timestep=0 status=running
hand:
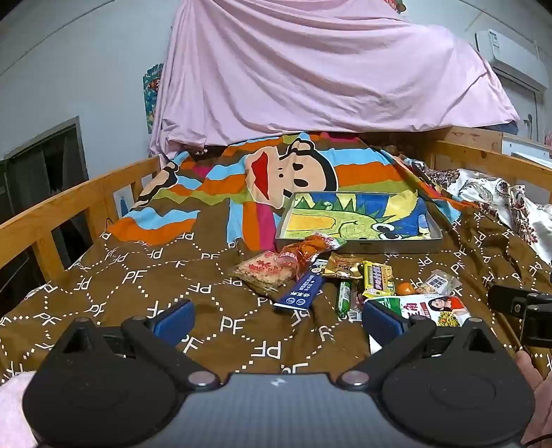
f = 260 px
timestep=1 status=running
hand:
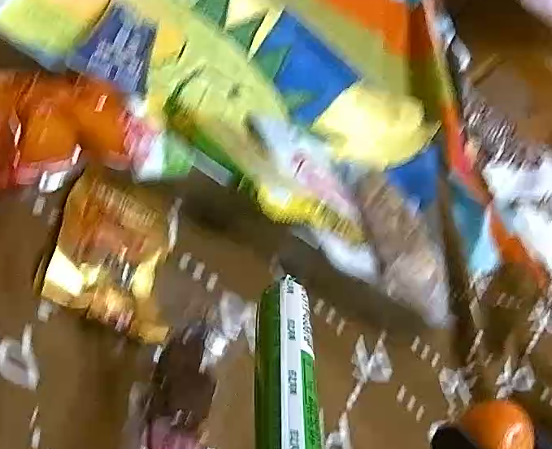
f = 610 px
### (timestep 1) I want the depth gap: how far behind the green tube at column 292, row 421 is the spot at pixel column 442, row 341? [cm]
28.6

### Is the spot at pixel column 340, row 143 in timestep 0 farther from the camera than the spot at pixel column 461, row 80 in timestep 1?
Yes.

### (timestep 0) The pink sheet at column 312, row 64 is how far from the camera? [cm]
88.2

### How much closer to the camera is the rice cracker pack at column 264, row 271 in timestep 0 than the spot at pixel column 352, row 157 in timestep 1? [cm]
9.6

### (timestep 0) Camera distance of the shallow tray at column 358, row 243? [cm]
48.5

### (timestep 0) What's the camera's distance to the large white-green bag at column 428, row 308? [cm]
28.7

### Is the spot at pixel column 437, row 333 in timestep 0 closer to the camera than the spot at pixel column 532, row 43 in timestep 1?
Yes.

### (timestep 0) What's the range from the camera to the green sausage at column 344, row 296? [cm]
35.0

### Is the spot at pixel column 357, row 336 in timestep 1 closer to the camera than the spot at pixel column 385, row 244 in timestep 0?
Yes.

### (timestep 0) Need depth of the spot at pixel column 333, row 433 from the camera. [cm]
3.8

